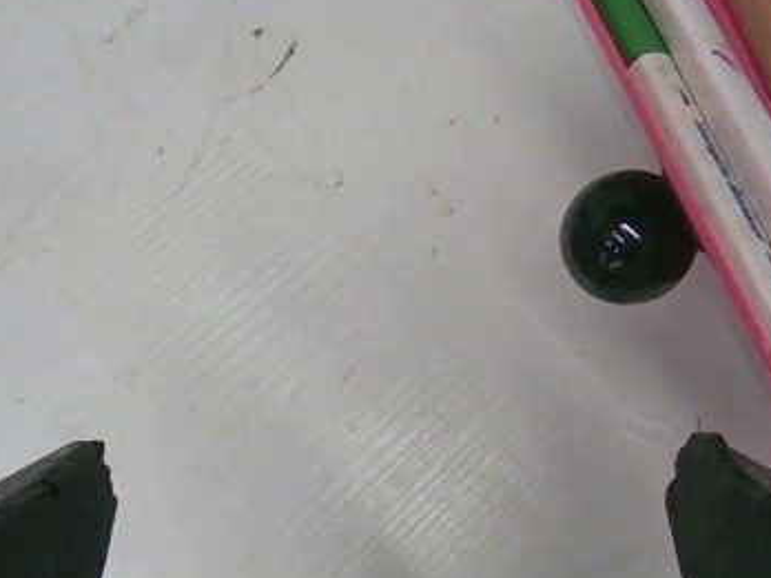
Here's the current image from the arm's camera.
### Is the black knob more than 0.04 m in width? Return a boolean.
false

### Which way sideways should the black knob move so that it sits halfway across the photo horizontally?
left

